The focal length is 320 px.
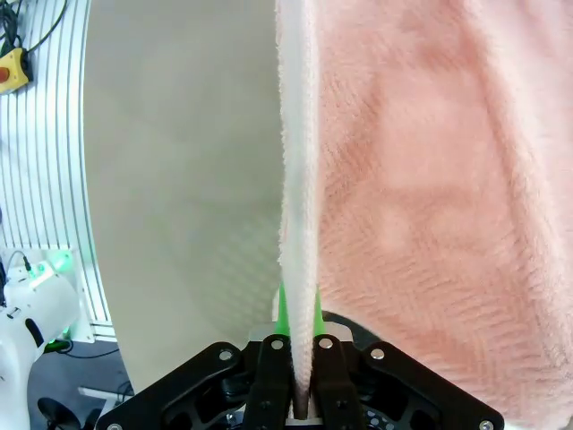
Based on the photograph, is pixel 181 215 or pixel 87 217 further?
pixel 87 217

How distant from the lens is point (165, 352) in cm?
52.1

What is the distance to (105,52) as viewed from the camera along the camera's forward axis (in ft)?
1.248

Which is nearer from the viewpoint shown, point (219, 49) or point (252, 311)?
point (219, 49)

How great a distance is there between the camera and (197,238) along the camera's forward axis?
47.1cm

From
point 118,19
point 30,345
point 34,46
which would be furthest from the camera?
point 34,46

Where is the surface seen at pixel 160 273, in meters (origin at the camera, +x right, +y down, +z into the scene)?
(-0.200, 0.084, 0.480)

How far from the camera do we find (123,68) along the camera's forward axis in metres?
0.391

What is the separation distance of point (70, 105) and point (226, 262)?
0.450 meters

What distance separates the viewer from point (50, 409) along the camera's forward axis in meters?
1.706

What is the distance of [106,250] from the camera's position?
1.515 ft

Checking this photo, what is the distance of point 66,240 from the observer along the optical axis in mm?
588

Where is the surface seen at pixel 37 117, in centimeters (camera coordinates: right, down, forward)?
(-52.8, -21.7, 51.1)

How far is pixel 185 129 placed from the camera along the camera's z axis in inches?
16.79

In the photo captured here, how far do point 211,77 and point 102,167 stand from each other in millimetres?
210

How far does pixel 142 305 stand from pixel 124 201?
0.179 meters

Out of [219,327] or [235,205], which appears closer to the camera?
[235,205]

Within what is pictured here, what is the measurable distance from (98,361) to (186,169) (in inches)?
71.04

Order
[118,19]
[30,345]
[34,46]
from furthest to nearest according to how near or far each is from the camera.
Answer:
1. [34,46]
2. [30,345]
3. [118,19]

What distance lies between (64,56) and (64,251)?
414 mm

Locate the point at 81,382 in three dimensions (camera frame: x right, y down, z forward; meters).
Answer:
(-1.370, 1.076, 1.642)

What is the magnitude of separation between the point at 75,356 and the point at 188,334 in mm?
1709

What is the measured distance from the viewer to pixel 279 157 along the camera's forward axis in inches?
17.68
